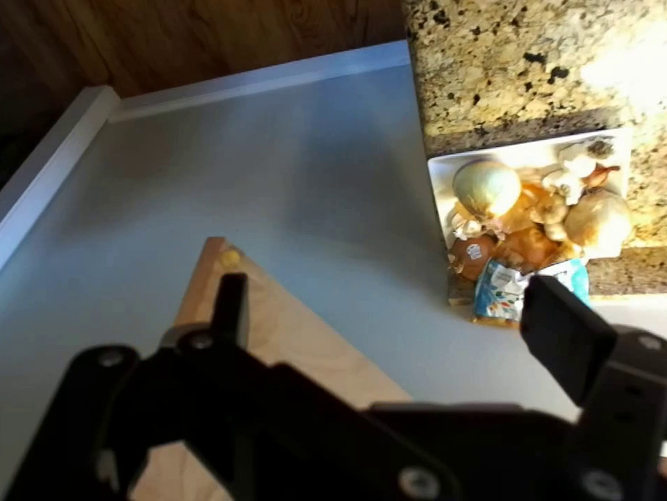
Question: Is the separation between pixel (193, 88) and the camera under 1 m?
Answer: no

Question: Which is further into the scene, pixel (97, 68) or pixel (563, 85)? Tell me briefly.
Answer: Pixel (97, 68) is more distant.

Question: Could you figure out which of pixel (248, 177) and pixel (615, 235) is farther away? Tell me briefly.
Answer: Pixel (248, 177) is deeper.

Question: What's the z-distance of pixel (83, 136) from the camera? Use m. Tell me briefly.
Answer: Its depth is about 1.83 m.

Question: Depth estimate for pixel (109, 34), please. Use m. Tell me briefly.
Answer: About 1.80 m.

Question: Based on this photo, what's the distance between pixel (563, 85) and pixel (109, 34)? Use m. Tell me briefly.
Answer: roughly 1.66 m

Question: Say how far pixel (97, 68) is from pixel (248, 177). Use m. Tell me briefly.
Answer: About 0.98 m.

